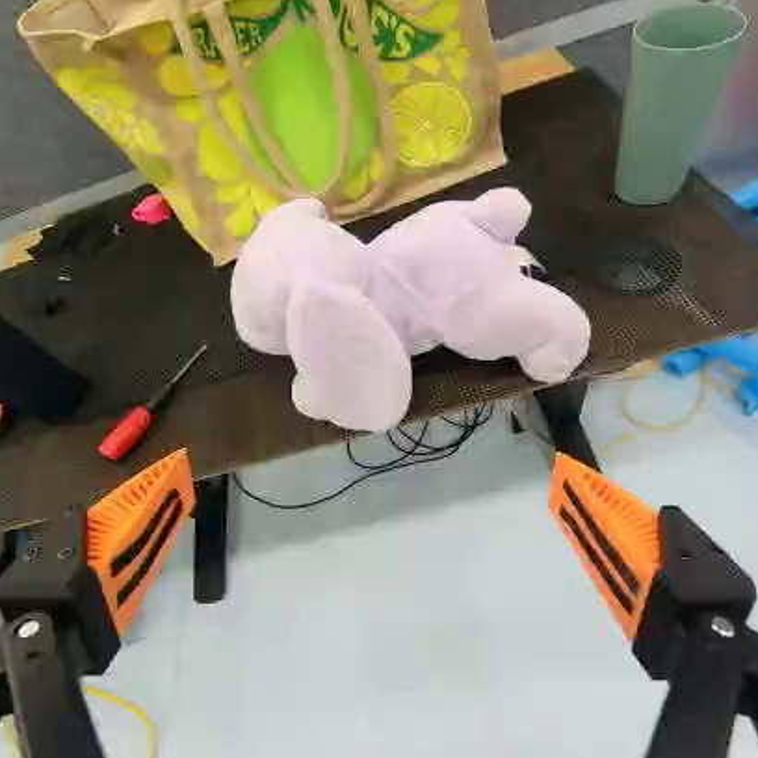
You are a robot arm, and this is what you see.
1. Which one's further back, the green cup seen at (673, 104) or the red screwdriver seen at (134, 430)?
A: the red screwdriver
B: the green cup
A
2. Width of the green cup seen at (673, 104) please.
A: 8.2 cm
B: 3.8 cm
A
3. Give the depth of the dark table seen at (643, 327) relative to the camera.
A: 42.3 cm
B: 65.8 cm
C: 27.2 cm
A
